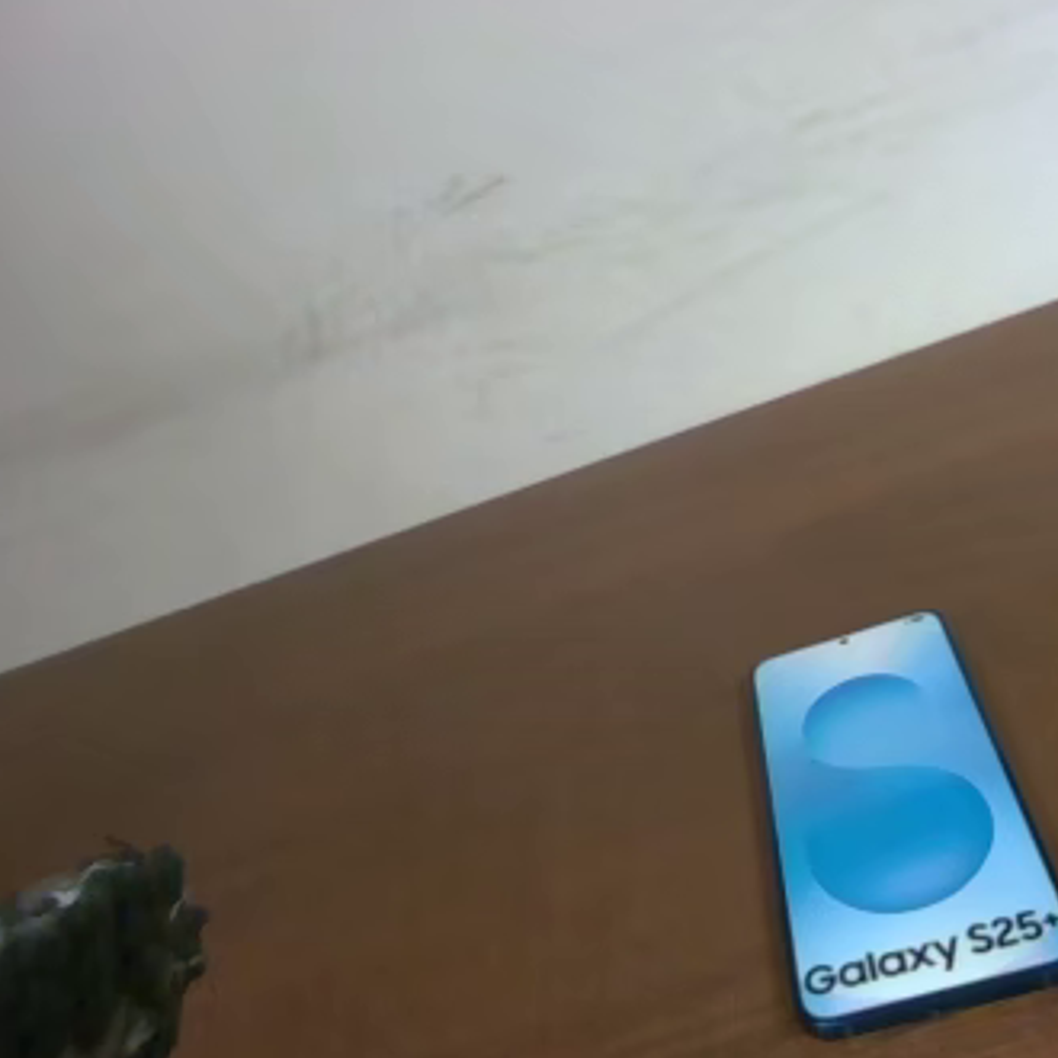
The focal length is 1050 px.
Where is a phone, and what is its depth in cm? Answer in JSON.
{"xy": [928, 918], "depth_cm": 28.5}
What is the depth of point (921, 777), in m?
0.33
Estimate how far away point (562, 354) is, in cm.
60.7
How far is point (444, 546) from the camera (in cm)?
60.8
